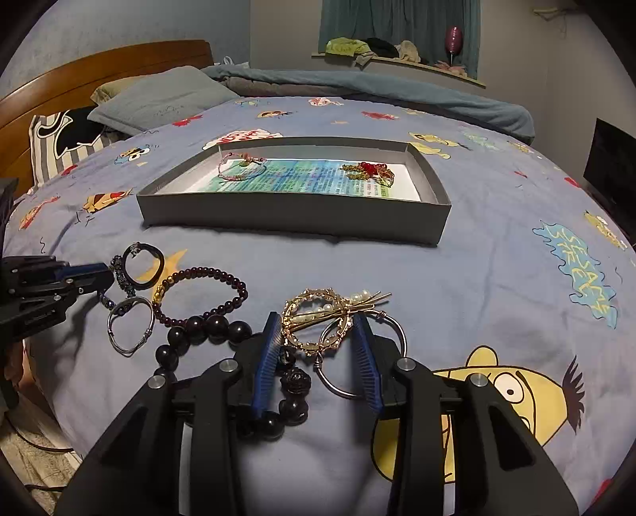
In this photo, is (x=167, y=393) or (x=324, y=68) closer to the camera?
(x=167, y=393)

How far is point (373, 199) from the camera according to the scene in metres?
0.16

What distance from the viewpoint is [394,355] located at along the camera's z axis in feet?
0.28

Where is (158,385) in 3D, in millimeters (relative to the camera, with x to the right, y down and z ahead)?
(-54, 43, 63)

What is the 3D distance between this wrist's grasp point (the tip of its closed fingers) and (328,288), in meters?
0.03

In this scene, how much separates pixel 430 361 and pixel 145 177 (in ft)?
1.54

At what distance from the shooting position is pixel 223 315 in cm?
14.2

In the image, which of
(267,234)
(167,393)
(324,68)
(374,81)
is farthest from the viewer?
(324,68)

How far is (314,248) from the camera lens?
0.18 m

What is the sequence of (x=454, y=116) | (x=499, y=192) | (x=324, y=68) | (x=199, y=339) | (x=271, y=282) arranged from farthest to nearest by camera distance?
(x=324, y=68)
(x=454, y=116)
(x=499, y=192)
(x=271, y=282)
(x=199, y=339)

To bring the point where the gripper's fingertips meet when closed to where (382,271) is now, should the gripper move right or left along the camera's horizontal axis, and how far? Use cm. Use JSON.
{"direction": "right", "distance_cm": 4.3}

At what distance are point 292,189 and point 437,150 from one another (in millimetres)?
327

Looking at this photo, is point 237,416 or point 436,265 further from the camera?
point 436,265

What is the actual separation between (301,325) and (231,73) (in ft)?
4.93

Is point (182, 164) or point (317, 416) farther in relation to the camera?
point (182, 164)

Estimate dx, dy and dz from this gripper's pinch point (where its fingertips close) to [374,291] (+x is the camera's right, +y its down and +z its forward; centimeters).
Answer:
(3.5, -1.7, 1.5)

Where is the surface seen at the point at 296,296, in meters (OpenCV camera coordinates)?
(-0.011, 0.022, 0.147)

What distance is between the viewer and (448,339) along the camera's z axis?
0.12 m

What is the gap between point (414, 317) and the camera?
0.13 metres

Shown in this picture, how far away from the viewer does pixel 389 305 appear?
0.14m

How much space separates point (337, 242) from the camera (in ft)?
0.60

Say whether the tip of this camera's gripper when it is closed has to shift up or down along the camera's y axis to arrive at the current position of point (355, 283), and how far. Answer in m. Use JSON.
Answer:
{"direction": "up", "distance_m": 0.022}

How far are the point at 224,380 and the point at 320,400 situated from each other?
0.06 metres

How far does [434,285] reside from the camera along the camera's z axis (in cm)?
14.5

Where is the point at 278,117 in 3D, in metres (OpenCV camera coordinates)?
(-0.105, -0.412, 0.619)

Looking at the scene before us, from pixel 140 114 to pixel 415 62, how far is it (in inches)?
89.04

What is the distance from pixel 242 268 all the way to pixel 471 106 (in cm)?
123.6
